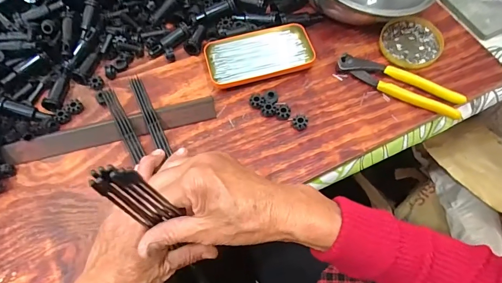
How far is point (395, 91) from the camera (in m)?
0.469
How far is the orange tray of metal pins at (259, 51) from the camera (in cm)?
50.0
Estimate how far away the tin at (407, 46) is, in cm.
51.1
